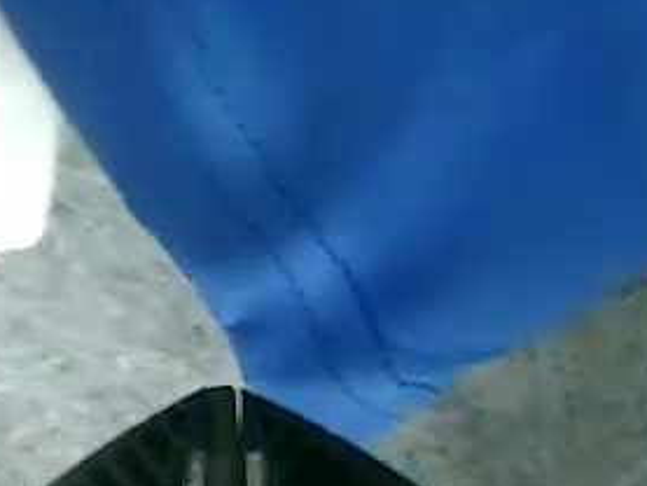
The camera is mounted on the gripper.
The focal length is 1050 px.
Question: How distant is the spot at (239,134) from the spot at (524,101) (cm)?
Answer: ~3.8cm

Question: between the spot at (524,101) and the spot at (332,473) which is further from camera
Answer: Farther: the spot at (524,101)

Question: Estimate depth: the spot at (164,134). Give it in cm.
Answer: About 13.1cm.

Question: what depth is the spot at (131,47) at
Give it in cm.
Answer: Approximately 12.3cm.

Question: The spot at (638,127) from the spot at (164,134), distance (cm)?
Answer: Roughly 6.5cm in a straight line.

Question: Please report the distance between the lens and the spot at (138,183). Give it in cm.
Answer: Roughly 13.3cm from the viewpoint.

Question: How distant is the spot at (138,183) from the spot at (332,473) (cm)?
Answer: That's roughly 4.4cm.

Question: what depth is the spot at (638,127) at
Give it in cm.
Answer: That's 14.6cm.

